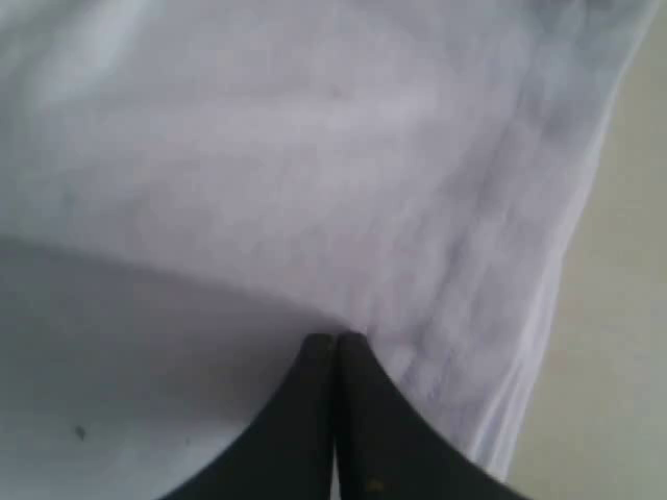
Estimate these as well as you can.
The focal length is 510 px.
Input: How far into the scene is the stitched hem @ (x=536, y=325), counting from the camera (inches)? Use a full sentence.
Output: The distance between the lens and the stitched hem @ (x=536, y=325) is 5.1 in.
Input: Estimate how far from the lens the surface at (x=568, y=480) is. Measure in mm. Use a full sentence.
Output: The surface at (x=568, y=480) has a depth from the camera of 131 mm.
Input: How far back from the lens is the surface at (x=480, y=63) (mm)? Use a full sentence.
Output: Measured from the camera, the surface at (x=480, y=63) is 122 mm away.
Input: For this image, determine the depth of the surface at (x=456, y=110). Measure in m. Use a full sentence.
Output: The distance between the lens and the surface at (x=456, y=110) is 0.122 m.
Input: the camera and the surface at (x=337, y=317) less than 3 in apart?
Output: No.
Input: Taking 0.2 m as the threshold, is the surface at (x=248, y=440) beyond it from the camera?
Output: No.
